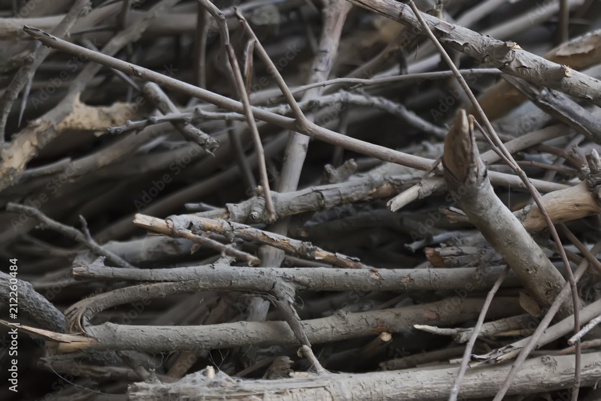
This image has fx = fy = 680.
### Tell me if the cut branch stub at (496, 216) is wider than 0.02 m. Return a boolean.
True

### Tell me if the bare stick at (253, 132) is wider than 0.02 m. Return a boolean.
False

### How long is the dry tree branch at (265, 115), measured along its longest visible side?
0.694 m.

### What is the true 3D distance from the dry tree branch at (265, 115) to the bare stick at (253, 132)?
0.058 m.

